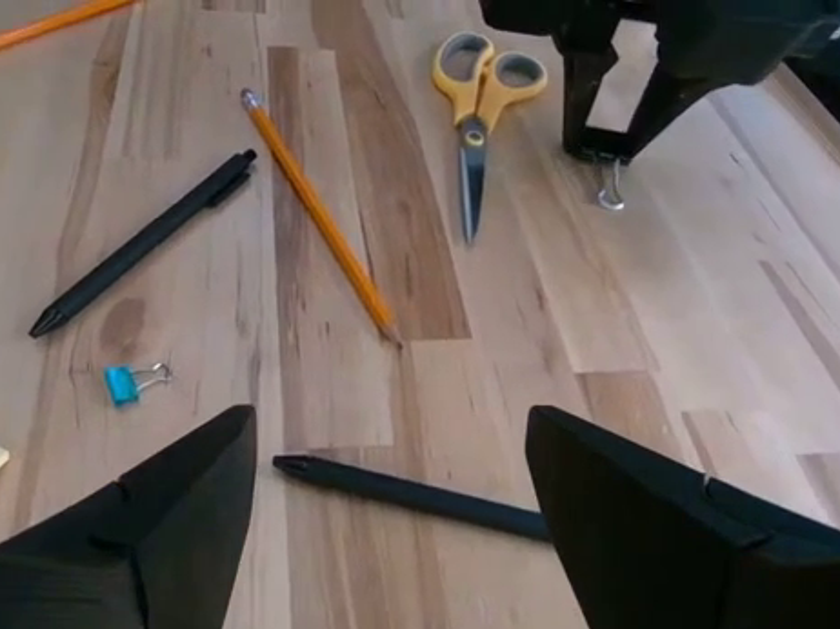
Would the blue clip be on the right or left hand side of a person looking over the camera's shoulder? left
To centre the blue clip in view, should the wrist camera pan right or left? left
